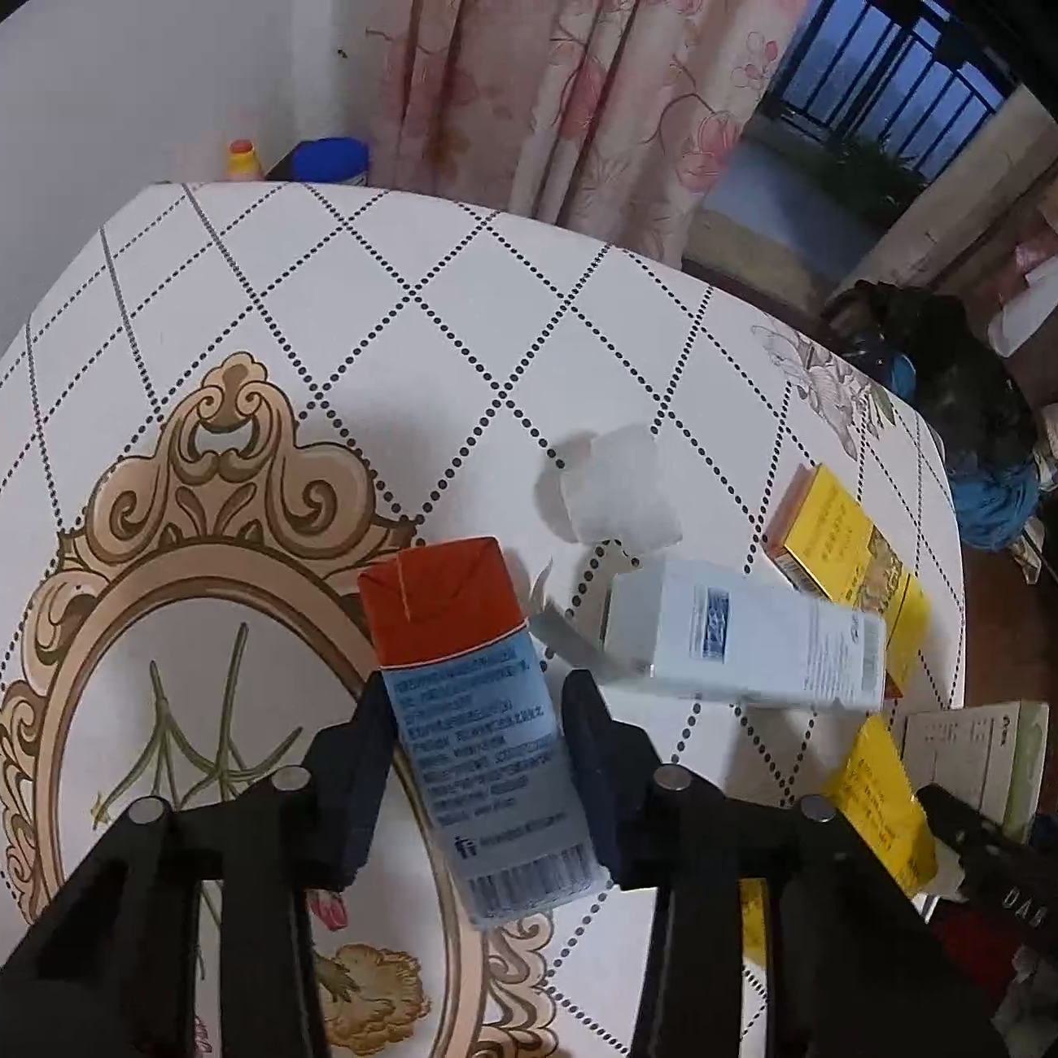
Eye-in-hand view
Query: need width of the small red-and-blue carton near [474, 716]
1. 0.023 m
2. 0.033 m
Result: 2. 0.033 m
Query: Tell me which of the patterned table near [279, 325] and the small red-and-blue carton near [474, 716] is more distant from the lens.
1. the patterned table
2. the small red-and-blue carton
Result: 1. the patterned table
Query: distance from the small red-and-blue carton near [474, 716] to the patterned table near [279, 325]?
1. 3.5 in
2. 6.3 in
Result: 2. 6.3 in
